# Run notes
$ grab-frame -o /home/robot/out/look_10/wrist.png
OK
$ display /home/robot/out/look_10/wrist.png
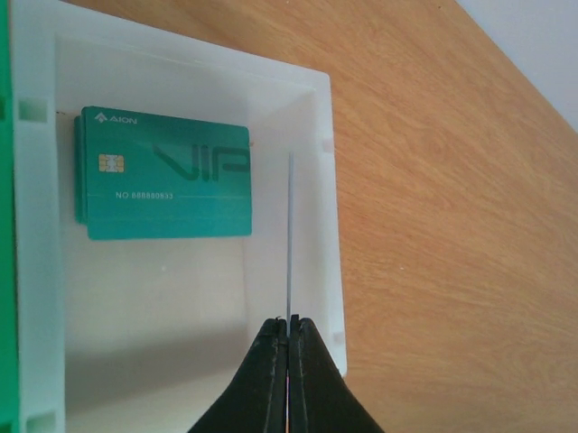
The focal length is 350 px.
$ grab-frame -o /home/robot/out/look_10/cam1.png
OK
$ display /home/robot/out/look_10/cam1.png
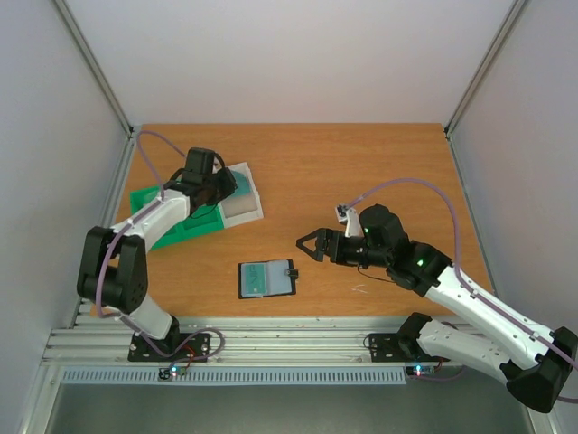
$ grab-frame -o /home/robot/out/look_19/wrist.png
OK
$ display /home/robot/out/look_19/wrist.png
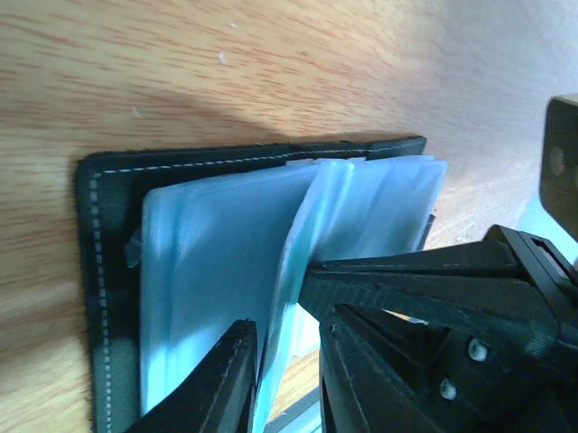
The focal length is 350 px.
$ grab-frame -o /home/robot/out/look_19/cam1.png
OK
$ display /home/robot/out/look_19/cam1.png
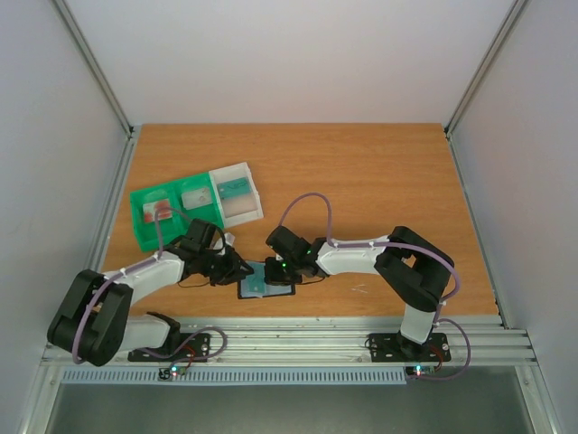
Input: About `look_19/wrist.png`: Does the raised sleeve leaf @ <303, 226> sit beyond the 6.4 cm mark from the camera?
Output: Yep.
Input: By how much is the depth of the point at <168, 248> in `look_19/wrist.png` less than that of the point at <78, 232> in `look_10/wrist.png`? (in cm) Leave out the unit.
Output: 8.7
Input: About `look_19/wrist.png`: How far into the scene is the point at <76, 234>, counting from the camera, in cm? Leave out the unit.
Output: 7.5
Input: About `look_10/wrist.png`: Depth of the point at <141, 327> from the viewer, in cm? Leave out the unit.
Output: 18.4
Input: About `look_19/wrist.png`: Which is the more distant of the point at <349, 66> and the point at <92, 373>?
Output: point at <349, 66>
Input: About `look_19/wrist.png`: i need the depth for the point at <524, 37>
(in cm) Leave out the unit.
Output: 22.7
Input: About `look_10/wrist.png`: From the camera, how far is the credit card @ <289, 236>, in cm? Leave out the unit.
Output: 17.5
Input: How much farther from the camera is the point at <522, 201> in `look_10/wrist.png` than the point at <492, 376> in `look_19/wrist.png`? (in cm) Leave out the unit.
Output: 33.5
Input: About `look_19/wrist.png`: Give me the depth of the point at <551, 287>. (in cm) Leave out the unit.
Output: 11.5
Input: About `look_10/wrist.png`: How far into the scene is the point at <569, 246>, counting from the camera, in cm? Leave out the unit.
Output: 52.1
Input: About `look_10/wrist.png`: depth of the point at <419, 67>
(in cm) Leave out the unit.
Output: 33.9
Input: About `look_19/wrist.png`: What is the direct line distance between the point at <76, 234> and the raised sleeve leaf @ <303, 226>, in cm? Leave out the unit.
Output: 6.5
